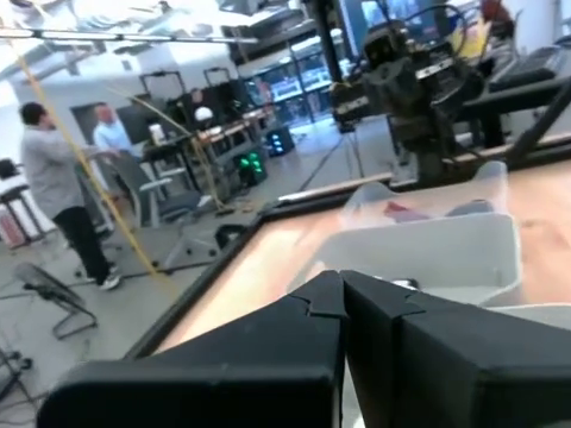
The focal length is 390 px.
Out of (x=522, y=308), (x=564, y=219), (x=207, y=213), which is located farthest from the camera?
(x=207, y=213)

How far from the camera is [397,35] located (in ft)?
1.798

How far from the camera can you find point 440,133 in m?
0.659

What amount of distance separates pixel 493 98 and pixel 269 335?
1123 mm

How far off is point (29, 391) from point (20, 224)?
2.908 metres

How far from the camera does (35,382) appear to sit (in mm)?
2170

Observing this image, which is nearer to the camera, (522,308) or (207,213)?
(522,308)

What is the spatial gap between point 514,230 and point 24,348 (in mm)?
3150

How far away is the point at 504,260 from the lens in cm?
35.1

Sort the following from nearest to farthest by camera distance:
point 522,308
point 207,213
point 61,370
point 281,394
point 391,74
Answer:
1. point 281,394
2. point 522,308
3. point 391,74
4. point 61,370
5. point 207,213

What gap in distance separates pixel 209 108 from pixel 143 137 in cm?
91.2

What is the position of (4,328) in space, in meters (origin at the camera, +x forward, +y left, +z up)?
(3.063, 2.204, -0.902)

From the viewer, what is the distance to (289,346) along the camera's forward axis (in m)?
0.056

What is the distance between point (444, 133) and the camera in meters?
0.664

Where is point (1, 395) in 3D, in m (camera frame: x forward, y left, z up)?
(2.162, 1.571, -1.007)

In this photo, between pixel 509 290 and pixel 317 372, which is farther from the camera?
pixel 509 290

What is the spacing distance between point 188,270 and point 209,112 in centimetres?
225.6

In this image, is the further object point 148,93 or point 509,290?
point 148,93

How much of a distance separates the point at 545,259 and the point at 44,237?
5155 mm

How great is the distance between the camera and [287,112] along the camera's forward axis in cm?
477.6

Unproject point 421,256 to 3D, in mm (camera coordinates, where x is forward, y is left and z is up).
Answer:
(405, -145, -45)

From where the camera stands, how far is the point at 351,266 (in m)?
0.444

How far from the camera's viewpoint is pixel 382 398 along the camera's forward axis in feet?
0.259
